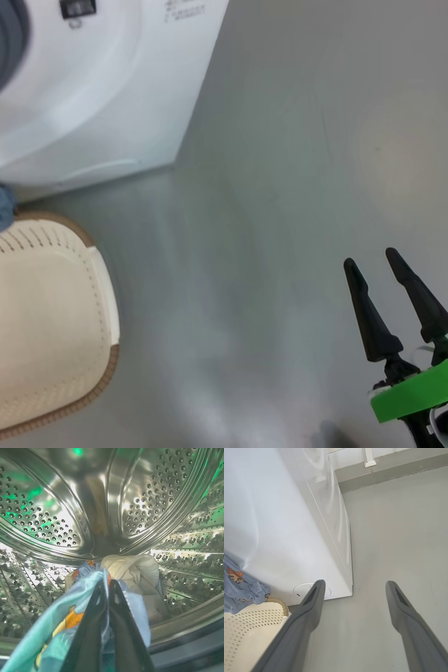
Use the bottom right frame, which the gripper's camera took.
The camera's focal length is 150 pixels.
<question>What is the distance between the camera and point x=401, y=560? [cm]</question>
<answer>49.4 centimetres</answer>
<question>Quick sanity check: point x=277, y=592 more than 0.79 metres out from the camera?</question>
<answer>No</answer>
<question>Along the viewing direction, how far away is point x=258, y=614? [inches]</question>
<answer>19.1 inches</answer>
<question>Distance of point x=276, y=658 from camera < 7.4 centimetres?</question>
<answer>Yes</answer>
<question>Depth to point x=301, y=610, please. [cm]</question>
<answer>7.4 centimetres</answer>
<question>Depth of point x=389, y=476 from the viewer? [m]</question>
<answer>0.807 metres</answer>
